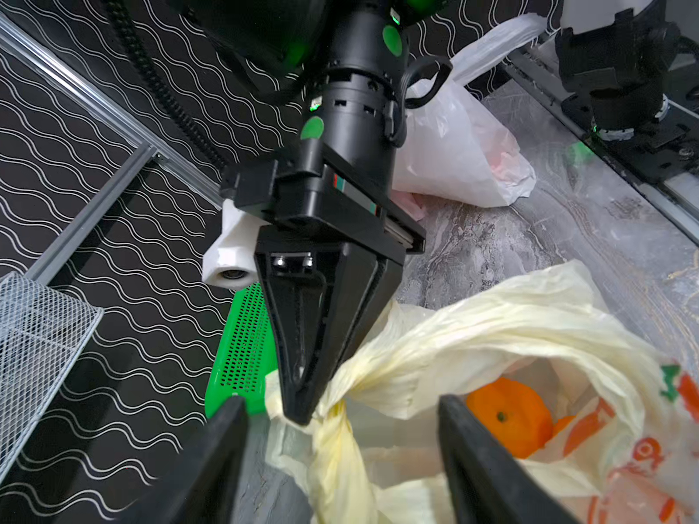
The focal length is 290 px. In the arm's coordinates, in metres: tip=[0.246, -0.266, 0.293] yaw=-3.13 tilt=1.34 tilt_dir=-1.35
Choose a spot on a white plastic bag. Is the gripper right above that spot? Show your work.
White plastic bag: at (460, 159)
Spot straight below the gripper: (564, 507)
Error right in the picture ≈ 0.058 m (measured parallel to the ground, though from here the point appears left of the landing spot)
Error up in the picture ≈ 0.319 m
Picture right, in the arm's axes = (cos(yaw), sin(yaw)) = (cos(-3.13), sin(-3.13)) = (-1.000, -0.012)
Picture up, in the arm's axes = (-sin(yaw), cos(yaw)) = (0.012, -1.000)
Move = error right * picture right + error up * picture up = 0.058 * (-1.000, -0.012) + 0.319 * (0.012, -1.000) = (-0.054, -0.320) m
New position = tip + move = (0.246, -0.266) + (-0.054, -0.320) = (0.192, -0.586) m
Length of the move = sqrt((-0.054)^2 + (-0.320)^2) = 0.325 m
Lined up (within 0.02 m)? 0.325 >= 0.02, so no
